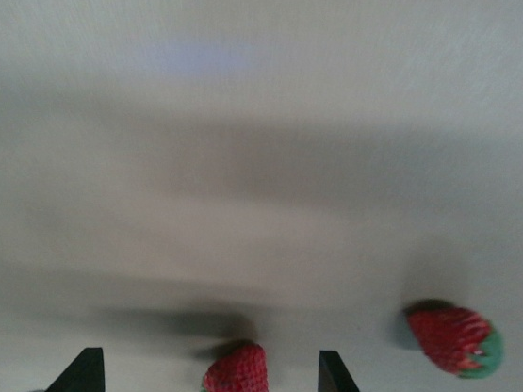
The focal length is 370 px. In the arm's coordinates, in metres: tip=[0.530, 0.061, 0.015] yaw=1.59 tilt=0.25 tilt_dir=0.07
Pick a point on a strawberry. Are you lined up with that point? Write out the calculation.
Strawberry: pixel (235, 382)
Spot straight below the gripper: (216, 330)
Gap right in the image ≈ 0.009 m
Gap up in the image ≈ -0.012 m
Image right, in the arm's axes = (cos(yaw), sin(yaw)) = (cos(1.59), sin(1.59)) = (-0.019, 1.000)
Image up, in the arm's axes = (-sin(yaw), cos(yaw)) = (-1.000, -0.019)
Move = gap right * image right + gap up * image up = 0.009 * (-0.019, 1.000) + (-0.012) * (-1.000, -0.019) = (0.012, 0.009) m
Goal = tip + move = (0.530, 0.061) + (0.012, 0.009) = (0.542, 0.070) m
Distance to move = sqrt(0.012^2 + 0.009^2) = 0.015 m
Lined up (within 0.02 m)? 0.015 < 0.02, so yes
